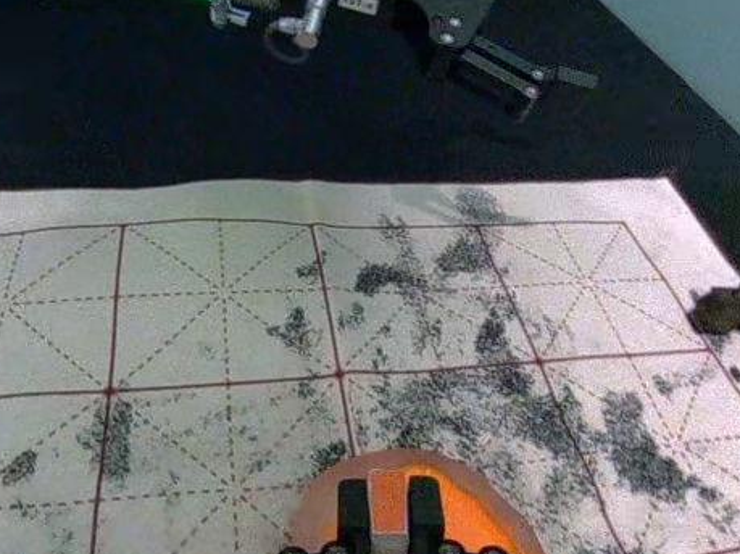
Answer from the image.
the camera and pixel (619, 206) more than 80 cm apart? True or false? False
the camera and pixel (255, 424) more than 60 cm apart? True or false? False
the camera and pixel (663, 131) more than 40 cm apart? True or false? True
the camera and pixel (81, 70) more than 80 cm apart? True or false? False
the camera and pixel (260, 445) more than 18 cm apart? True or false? True
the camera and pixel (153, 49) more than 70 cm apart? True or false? False
